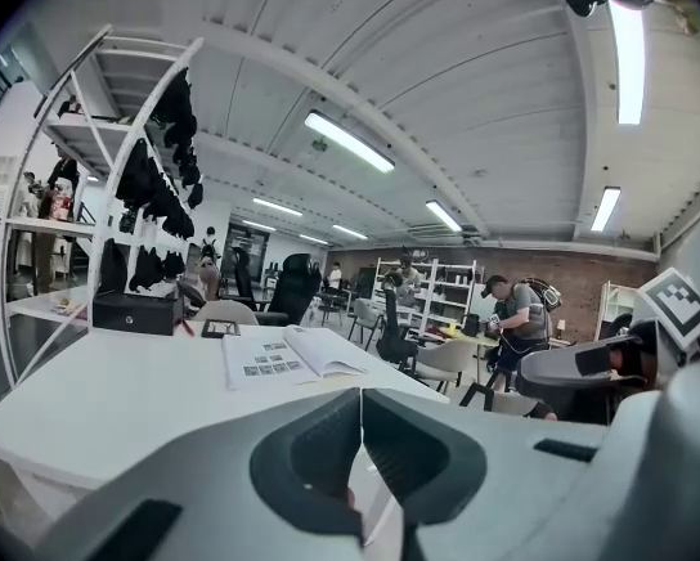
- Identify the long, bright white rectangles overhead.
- They are ceiling lights.
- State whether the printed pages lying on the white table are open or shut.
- Open
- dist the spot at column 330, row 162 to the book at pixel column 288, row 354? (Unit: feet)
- The vector from the spot at column 330, row 162 to the book at pixel column 288, row 354 has a length of 10.8 feet.
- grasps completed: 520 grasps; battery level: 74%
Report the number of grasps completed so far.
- 520 grasps have been completed.
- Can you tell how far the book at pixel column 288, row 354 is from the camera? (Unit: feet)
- The camera's distance to the book at pixel column 288, row 354 comes out to 1.5 feet.
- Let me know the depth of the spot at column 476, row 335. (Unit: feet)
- The spot at column 476, row 335 appears at a camera distance of 5.0 feet.
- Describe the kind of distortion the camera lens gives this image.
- Curved, wide-angle fisheye distortion
